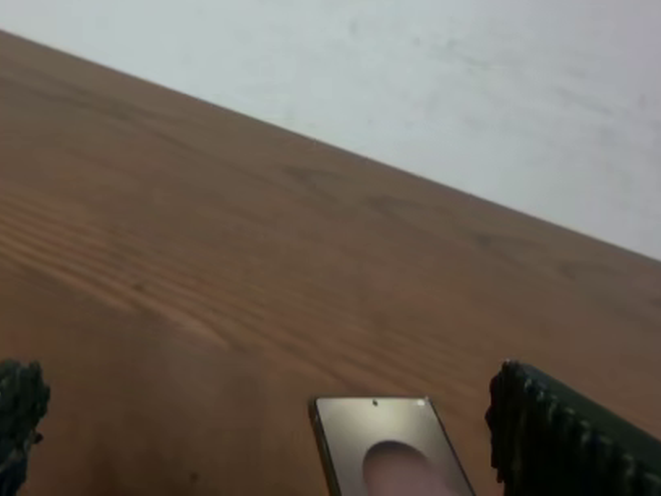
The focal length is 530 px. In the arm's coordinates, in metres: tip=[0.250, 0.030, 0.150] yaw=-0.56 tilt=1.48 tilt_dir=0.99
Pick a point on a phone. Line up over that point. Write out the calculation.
Phone: pixel (384, 446)
Spot straight below the gripper: below the image
Error right in the image ~ 0.110 m
Error up in the image ~ 0.108 m
Image right, in the arm's axes = (cos(yaw), sin(yaw)) = (cos(-0.56), sin(-0.56)) = (0.847, -0.531)
Image up, in the arm's axes = (-sin(yaw), cos(yaw)) = (0.531, 0.847)
Move = error right * image right + error up * image up = 0.110 * (0.847, -0.531) + 0.108 * (0.531, 0.847) = (0.151, 0.033) m
Target = tip + move = (0.250, 0.030) + (0.151, 0.033) = (0.401, 0.063) m
Length of the move = sqrt(0.151**2 + 0.033**2) = 0.155 m
Lined up before the move (within 0.02 m)? 0.155 >= 0.02, so no
